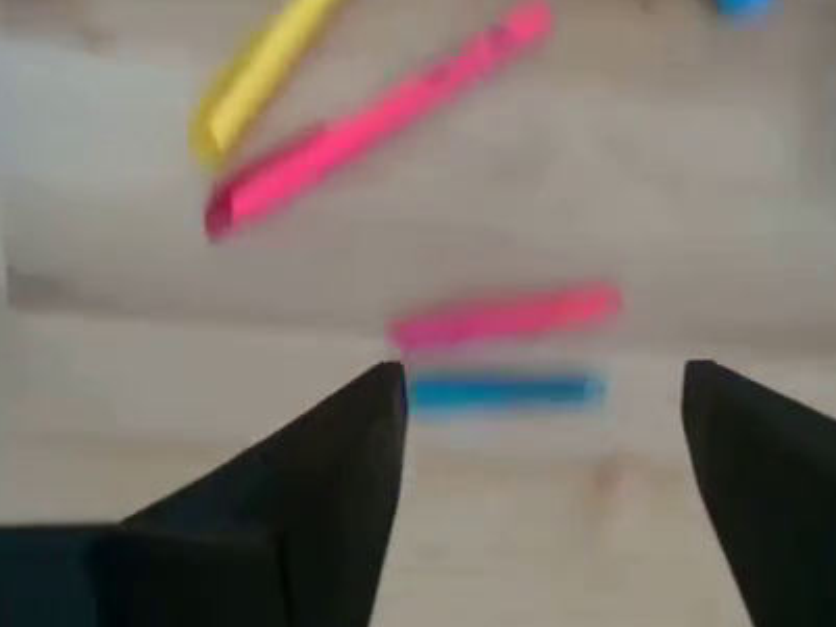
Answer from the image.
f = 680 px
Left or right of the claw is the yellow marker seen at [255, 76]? Left.
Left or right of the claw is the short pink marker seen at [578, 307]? Right.
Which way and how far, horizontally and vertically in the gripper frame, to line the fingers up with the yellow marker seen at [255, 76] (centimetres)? Left: 8.6cm, up: 4.3cm.
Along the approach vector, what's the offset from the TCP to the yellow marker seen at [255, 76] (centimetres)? 13.0cm.
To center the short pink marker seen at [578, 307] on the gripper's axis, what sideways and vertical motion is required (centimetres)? Right: 2.3cm, down: 4.2cm.
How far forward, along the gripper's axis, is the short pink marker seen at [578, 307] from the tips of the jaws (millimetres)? 140mm.
